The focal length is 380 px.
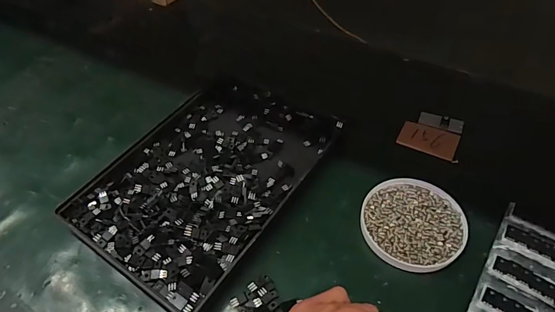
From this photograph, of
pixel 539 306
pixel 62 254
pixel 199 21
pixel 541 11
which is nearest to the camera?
pixel 539 306

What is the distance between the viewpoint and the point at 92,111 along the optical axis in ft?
1.73

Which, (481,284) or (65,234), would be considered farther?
(65,234)

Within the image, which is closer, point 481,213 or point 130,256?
point 130,256

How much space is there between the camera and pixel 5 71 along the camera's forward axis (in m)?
0.59

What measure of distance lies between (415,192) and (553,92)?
1.40m

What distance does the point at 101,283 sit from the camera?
362 millimetres

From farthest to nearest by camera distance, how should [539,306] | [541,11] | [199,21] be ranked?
[541,11] → [199,21] → [539,306]

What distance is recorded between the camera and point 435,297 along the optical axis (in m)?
0.34

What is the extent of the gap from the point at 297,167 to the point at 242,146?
7.1 centimetres

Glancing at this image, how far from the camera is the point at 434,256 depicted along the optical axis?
1.176 feet

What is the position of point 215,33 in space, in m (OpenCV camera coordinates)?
(-0.111, -0.217, 0.680)

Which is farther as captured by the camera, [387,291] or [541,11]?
[541,11]

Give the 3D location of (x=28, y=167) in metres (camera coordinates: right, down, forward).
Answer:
(-0.305, 0.014, 0.457)

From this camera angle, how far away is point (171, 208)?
38.3cm

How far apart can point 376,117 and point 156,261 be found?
0.37 meters

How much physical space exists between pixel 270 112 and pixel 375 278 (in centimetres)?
23.9

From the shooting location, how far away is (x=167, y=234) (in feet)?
1.21

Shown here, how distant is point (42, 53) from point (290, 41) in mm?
429

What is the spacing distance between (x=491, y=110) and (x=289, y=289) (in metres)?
0.36

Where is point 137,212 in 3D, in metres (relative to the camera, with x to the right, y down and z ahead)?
(-0.144, 0.058, 0.385)

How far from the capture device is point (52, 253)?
384 mm

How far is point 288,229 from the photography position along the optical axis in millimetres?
387
